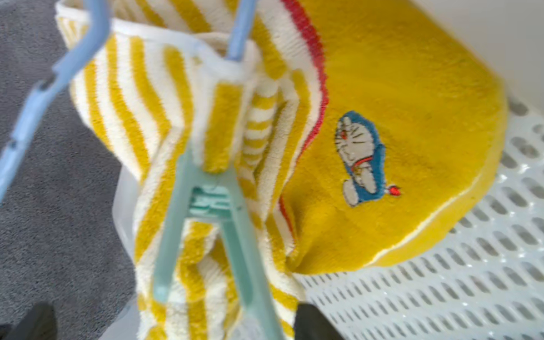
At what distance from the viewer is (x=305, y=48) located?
0.419ft

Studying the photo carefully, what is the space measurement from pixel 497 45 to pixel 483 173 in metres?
0.114

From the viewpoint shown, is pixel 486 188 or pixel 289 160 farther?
pixel 486 188

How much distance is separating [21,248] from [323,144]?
343 millimetres

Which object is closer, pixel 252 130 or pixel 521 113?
pixel 252 130

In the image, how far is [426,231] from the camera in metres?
0.226

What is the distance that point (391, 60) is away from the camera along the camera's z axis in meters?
0.151

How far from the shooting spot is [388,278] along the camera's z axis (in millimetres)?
292

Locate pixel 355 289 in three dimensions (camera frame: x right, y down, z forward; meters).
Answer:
(0.057, 0.080, 0.319)

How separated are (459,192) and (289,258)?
106 mm

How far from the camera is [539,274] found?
22.7 cm

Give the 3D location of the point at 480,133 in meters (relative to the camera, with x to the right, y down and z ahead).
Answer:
(0.080, -0.016, 0.174)

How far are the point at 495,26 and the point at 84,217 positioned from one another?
424mm

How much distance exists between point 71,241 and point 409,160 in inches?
14.37

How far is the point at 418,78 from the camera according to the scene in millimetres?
158

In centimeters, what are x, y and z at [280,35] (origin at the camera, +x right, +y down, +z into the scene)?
(0.2, -4.2, 12.3)

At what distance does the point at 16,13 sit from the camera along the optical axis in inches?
12.13

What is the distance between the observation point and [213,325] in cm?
15.2

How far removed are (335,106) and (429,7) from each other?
136mm

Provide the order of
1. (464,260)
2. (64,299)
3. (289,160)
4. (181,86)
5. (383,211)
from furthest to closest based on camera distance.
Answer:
(64,299) → (464,260) → (383,211) → (289,160) → (181,86)

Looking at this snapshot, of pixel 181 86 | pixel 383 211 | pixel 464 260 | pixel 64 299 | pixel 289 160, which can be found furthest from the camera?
pixel 64 299

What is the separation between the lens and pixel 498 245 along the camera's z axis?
0.752 feet

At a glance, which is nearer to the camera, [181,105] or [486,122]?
[181,105]
